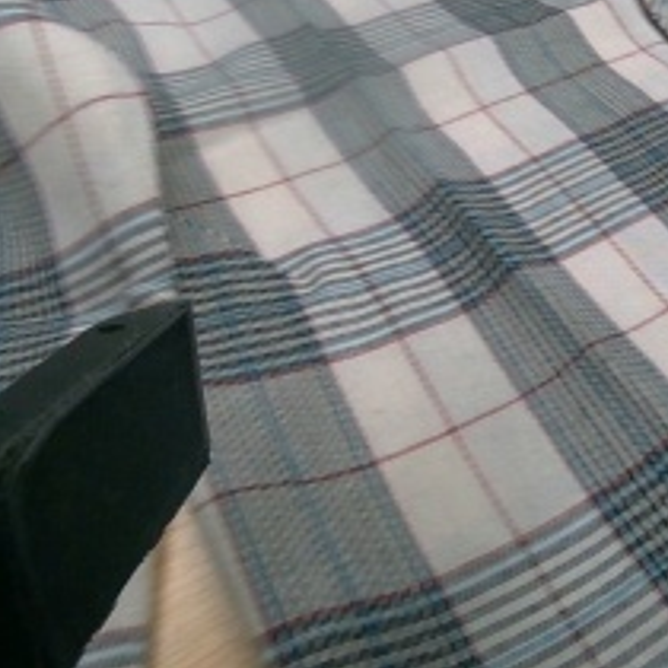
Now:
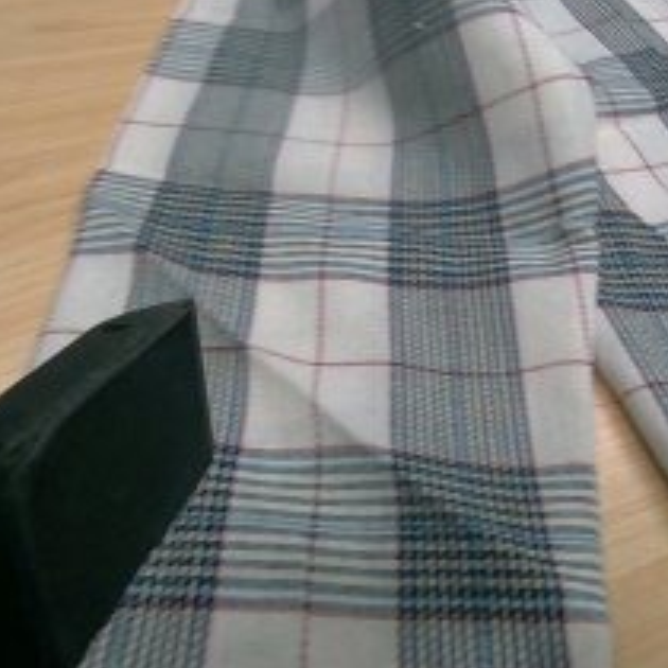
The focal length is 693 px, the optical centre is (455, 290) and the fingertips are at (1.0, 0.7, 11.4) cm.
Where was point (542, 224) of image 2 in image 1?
[112, 290]
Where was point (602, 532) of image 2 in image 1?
out of view
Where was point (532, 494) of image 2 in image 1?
out of view
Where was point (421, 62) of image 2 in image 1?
out of view
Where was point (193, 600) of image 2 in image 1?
out of view
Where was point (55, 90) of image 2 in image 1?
out of view
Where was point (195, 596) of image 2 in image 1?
out of view
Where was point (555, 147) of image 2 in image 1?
[102, 194]
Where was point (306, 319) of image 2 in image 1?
out of view
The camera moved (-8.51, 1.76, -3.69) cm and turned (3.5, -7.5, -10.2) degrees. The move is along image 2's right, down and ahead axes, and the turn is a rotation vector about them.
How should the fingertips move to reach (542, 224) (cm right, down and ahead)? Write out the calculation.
In image 1: (112, 290)
Lens distortion: small
With the camera's turn undone = (112, 290) rotated by (-3.5, 7.5, 10.2) degrees = (220, 281)
Shift in x = 220 - 542 = -322 px
Pixels from centre = 220 - 455 = -235 px
Depth = (focal length * move right - pixels from centre * move ahead) / shift = (693 * (-8.51) - (-235) * (-3.69)) / (-322) = (-5897.43 - 867.15) / (-322) = -6764.58 / (-322) = 21.0 cm
Right of the camera = (x - centre x) * depth / focal length = (542 - 455) * 21.0 / 693 = 2.6 cm
Down from the camera = (y - centre y) * depth / focal length = (224 - 290) * 21.0 / 693 = -2.0 cm
Offset = (right, down, depth) - fingertips = (2.6, -2.0, 21.0) - (1.0, 0.7, 11.4) = (1.6, -2.7, 9.6) cm
If I closed now, would that point be between the fingertips? no
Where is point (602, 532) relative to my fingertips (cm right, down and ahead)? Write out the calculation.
In image 1: out of view, so can't triangulate
Depth ≈ 16.2 cm
Right of the camera = (x - centre x) * depth / focal length = (602 - 455) * 16.2 / 693 = 3.4 cm
Down from the camera = (y - centre y) * depth / focal length = (532 - 290) * 16.2 / 693 = 5.7 cm
Offset = (right, down, depth) - fingertips = (3.4, 5.7, 16.2) - (1.0, 0.7, 11.4) = (2.4, 5.0, 4.8) cm
If I closed now, would that point be between the fingertips? no
